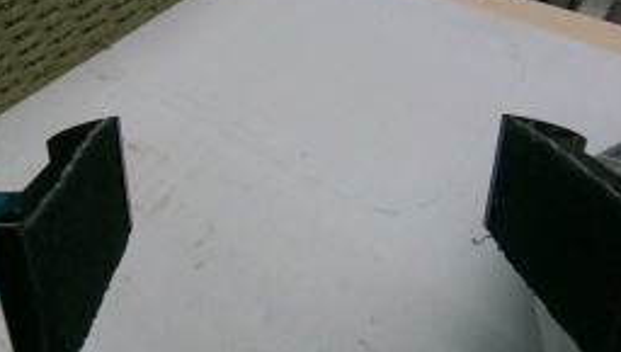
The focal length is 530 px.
As for the spot at 258,132 and the spot at 107,59, the farther away is the spot at 107,59.
As for the spot at 597,277 and the spot at 120,52, the farther away is the spot at 120,52.
As for the spot at 306,188 and the spot at 563,57, the farther away is the spot at 563,57.
